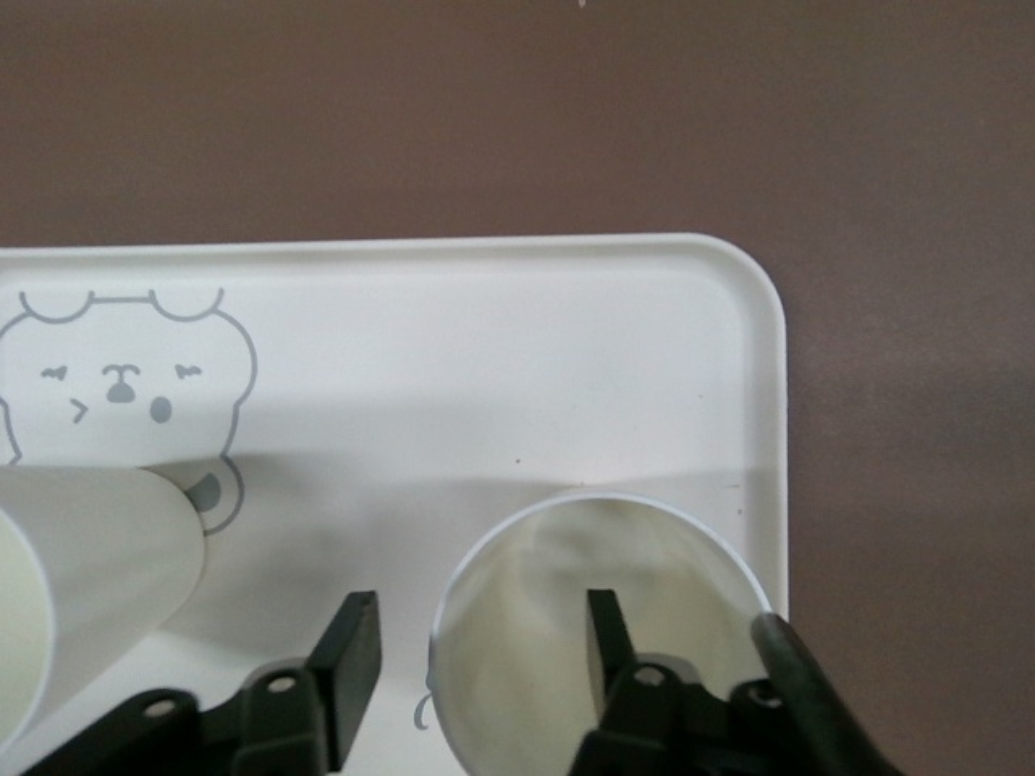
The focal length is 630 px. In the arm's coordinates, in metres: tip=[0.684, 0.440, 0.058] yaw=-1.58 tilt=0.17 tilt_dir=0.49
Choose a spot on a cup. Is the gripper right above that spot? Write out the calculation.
Cup: pixel (511, 694)
Going straight down, the gripper lands at: (491, 592)
Error right in the picture ~ 0.007 m
Error up in the picture ~ -0.025 m
Picture right, in the arm's axes = (cos(yaw), sin(yaw)) = (cos(-1.58), sin(-1.58)) = (-0.009, -1.000)
Picture up, in the arm's axes = (-sin(yaw), cos(yaw)) = (1.000, -0.009)
Move = error right * picture right + error up * picture up = 0.007 * (-0.009, -1.000) + (-0.025) * (1.000, -0.009) = (-0.025, -0.007) m
Target = tip + move = (0.684, 0.440) + (-0.025, -0.007) = (0.659, 0.433) m
Distance to move = sqrt((-0.025)**2 + (-0.007)**2) = 0.026 m
Lined up (within 0.02 m)? 0.026 >= 0.02, so no
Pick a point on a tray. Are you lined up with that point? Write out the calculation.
Tray: pixel (353, 403)
Going straight down, the gripper lands at: (491, 592)
Error right in the picture ~ -0.054 m
Error up in the picture ~ 0.058 m
Picture right, in the arm's axes = (cos(yaw), sin(yaw)) = (cos(-1.58), sin(-1.58)) = (-0.009, -1.000)
Picture up, in the arm's axes = (-sin(yaw), cos(yaw)) = (1.000, -0.009)
Move = error right * picture right + error up * picture up = -0.054 * (-0.009, -1.000) + 0.058 * (1.000, -0.009) = (0.058, 0.053) m
Target = tip + move = (0.684, 0.440) + (0.058, 0.053) = (0.742, 0.493) m
Distance to move = sqrt(0.058**2 + 0.053**2) = 0.079 m
Lined up (within 0.02 m)? 0.079 >= 0.02, so no
